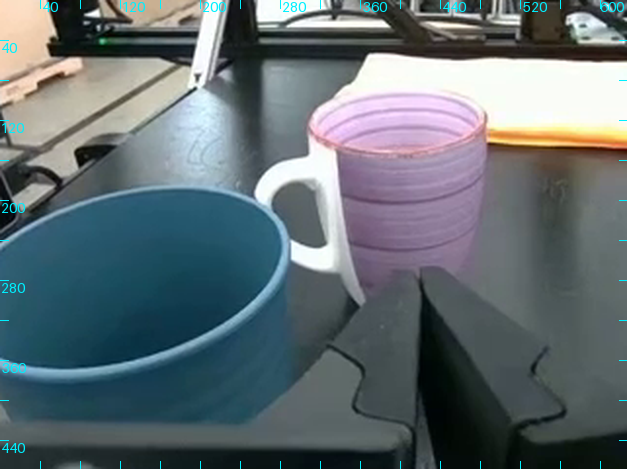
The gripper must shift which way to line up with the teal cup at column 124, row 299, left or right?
left
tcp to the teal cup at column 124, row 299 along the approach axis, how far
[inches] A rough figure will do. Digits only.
3
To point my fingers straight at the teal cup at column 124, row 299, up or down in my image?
down
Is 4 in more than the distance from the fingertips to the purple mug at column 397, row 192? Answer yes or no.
no
